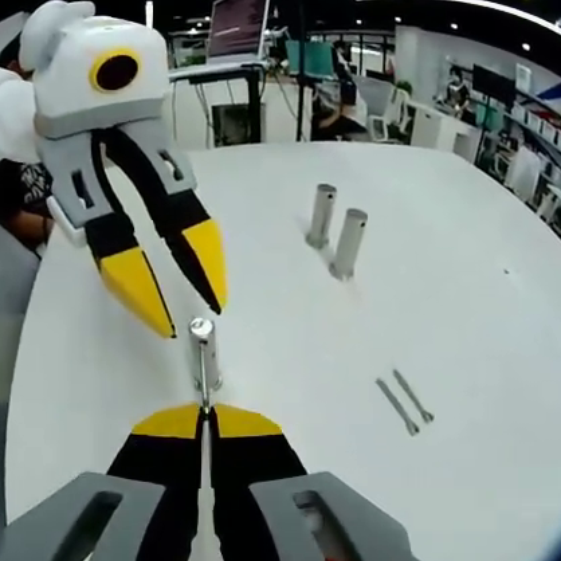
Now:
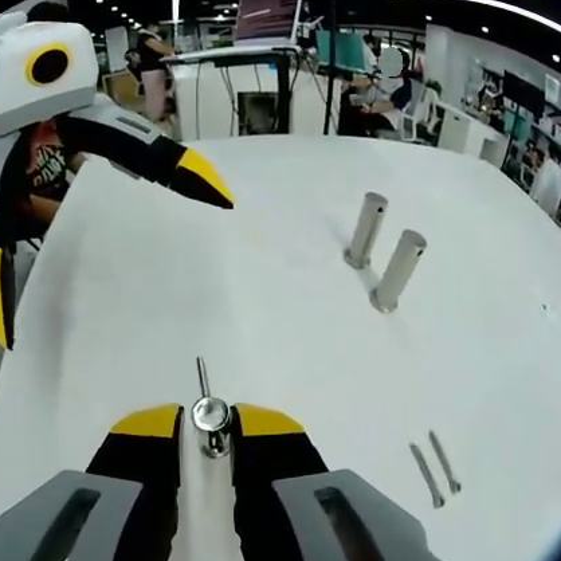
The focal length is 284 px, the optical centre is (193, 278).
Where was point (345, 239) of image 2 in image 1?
[306, 226]
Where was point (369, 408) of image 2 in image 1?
[335, 351]
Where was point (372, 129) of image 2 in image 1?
[344, 133]
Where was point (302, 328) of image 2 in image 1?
[272, 294]
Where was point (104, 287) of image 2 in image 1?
hidden
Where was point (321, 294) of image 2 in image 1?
[287, 269]
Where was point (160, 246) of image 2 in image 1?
[151, 242]
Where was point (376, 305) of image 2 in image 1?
[334, 274]
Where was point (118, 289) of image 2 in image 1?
hidden
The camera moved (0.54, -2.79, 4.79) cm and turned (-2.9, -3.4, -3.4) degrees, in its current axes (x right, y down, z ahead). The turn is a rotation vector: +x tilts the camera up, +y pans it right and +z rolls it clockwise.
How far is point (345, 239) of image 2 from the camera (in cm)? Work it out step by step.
In image 1: (306, 226)
Lens distortion: too large to triangulate
Depth by eye ≈ 24.6 cm
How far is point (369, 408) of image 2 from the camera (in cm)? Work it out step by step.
In image 1: (335, 351)
Lens distortion: too large to triangulate
Depth by eye ≈ 13.6 cm
